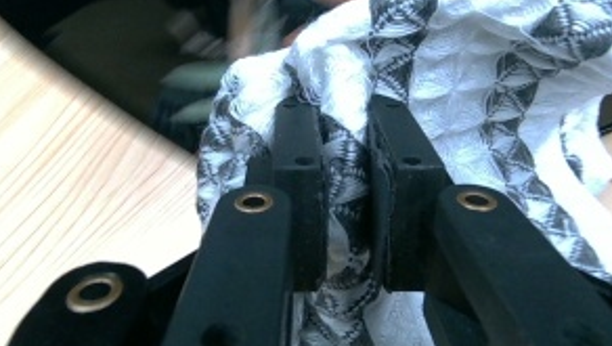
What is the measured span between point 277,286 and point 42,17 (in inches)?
9.38

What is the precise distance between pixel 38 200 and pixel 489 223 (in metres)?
0.172

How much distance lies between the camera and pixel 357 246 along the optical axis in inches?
3.82

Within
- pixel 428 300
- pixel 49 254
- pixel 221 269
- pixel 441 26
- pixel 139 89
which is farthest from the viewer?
pixel 139 89

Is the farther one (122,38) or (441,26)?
(122,38)

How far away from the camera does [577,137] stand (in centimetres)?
12.2

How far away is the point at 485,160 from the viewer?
118mm

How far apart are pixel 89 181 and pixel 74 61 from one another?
0.069 m

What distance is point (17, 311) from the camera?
0.158m

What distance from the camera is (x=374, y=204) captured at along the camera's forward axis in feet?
0.310

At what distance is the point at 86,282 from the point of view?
6.3cm

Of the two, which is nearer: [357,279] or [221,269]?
[221,269]

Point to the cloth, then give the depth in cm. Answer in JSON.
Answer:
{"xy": [491, 63], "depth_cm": 10.7}

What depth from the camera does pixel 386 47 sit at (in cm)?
10.5

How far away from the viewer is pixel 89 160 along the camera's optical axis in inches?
7.24

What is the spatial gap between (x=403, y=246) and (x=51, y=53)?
20.7cm

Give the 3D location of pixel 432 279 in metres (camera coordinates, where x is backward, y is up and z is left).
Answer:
(-0.081, -0.019, -0.022)

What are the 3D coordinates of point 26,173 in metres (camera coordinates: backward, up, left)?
(-0.186, 0.000, 0.115)
